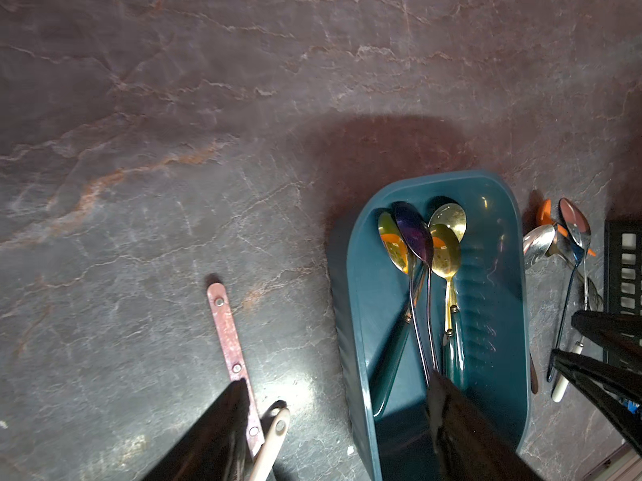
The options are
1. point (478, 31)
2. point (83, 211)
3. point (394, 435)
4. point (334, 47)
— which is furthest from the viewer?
point (478, 31)

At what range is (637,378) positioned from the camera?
0.142 metres

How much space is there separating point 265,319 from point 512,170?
0.313 meters

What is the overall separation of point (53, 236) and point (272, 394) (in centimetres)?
16.9

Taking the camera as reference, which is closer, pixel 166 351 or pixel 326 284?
pixel 166 351

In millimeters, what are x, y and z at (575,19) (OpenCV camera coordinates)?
(333, -271, 329)

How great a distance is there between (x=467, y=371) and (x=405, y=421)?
0.270 ft

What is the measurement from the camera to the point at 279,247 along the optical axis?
0.691ft

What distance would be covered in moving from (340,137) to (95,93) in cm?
15.9

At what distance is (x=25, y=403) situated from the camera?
0.165 metres

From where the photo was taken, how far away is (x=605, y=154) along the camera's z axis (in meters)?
0.373

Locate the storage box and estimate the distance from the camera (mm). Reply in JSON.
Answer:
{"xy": [491, 233], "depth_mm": 238}

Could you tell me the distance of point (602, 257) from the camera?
15.17 inches

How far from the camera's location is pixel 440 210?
24.5 cm

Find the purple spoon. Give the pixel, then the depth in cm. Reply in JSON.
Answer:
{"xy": [413, 235], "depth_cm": 23.4}

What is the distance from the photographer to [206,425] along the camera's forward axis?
0.245 feet

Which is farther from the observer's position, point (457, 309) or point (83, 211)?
point (457, 309)

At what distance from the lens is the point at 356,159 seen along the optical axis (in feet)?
0.752

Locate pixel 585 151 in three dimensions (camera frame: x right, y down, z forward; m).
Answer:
(0.371, -0.118, 0.353)
